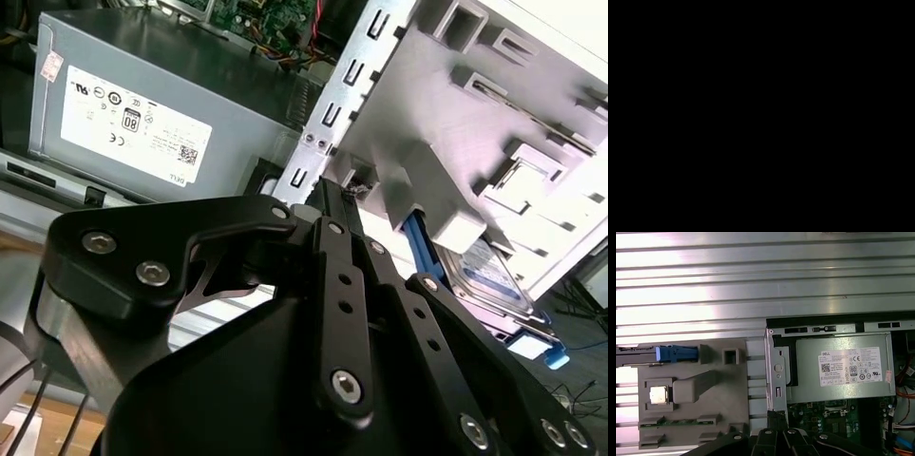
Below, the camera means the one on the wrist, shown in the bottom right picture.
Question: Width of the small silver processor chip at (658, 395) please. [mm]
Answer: About 34mm.

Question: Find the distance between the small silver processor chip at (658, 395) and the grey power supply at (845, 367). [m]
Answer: About 0.335m.

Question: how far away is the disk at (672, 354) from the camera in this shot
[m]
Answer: About 0.239m.

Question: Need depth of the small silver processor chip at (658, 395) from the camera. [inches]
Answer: About 13.8in.

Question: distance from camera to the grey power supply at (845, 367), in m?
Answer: About 0.223m.

